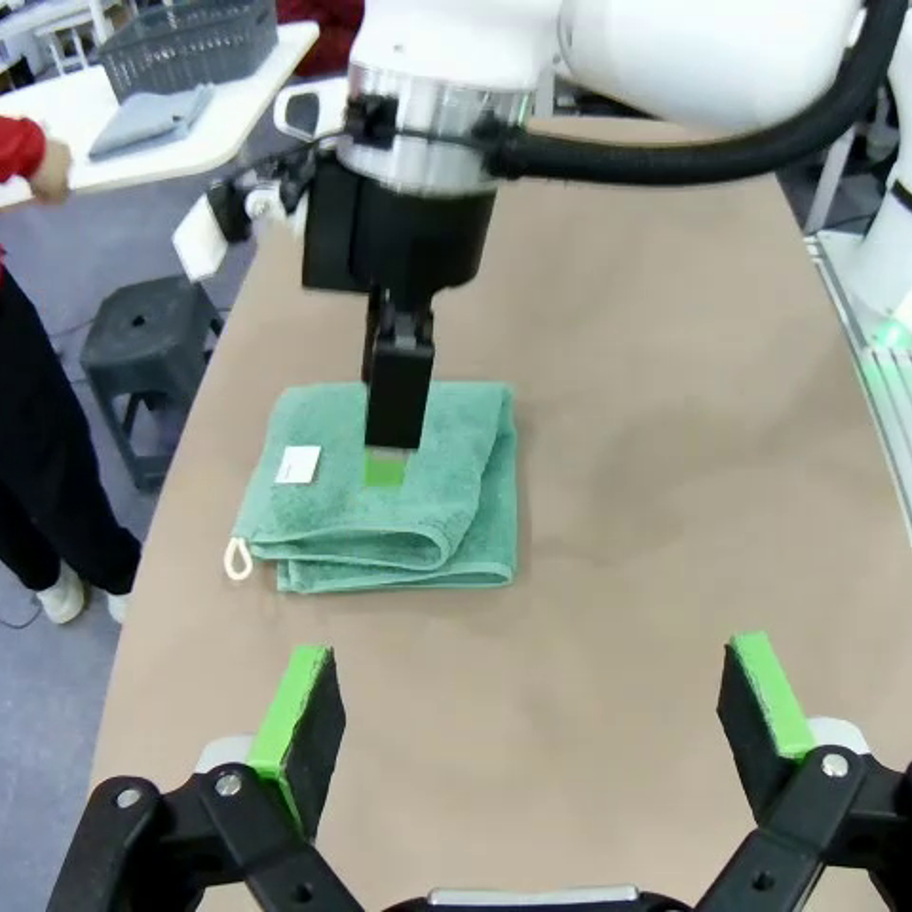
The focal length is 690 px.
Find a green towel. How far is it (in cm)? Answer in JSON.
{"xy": [441, 531], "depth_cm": 46.4}
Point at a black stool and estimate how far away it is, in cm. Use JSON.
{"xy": [149, 341], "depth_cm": 126.6}
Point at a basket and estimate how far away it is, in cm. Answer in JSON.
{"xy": [175, 48], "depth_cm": 92.8}
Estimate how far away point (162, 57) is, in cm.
93.9
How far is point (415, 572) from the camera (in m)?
0.470
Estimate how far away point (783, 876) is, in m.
0.074
